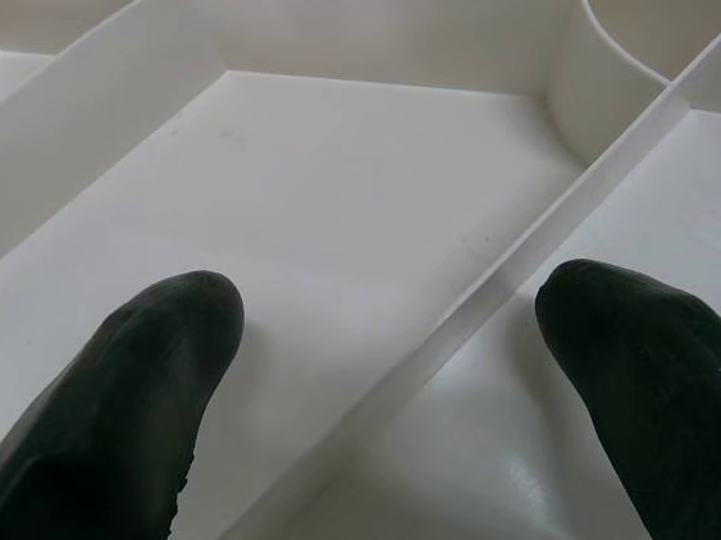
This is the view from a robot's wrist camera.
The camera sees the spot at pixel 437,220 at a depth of 0.136 m.
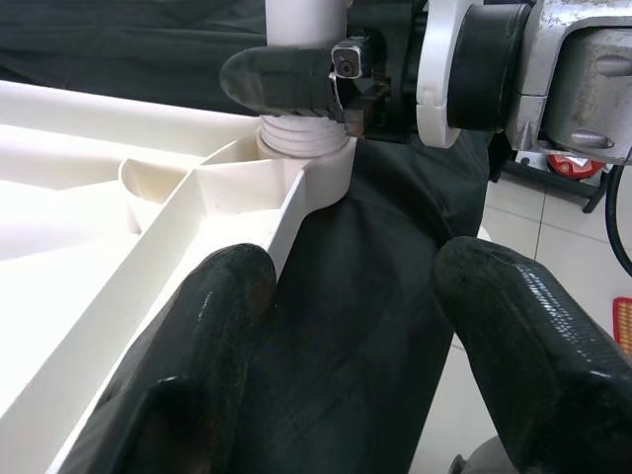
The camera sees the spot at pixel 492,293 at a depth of 0.075 m.
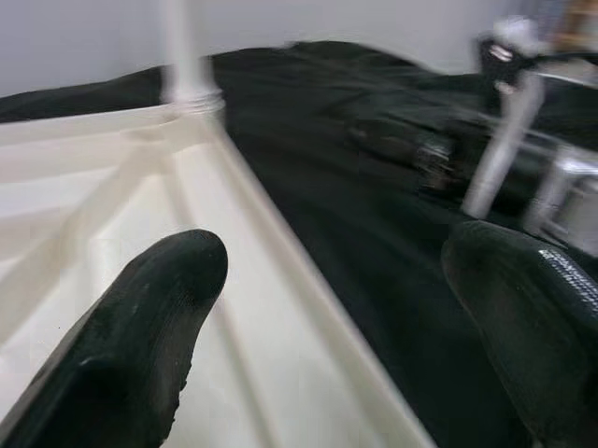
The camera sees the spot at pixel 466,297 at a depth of 0.093 m.
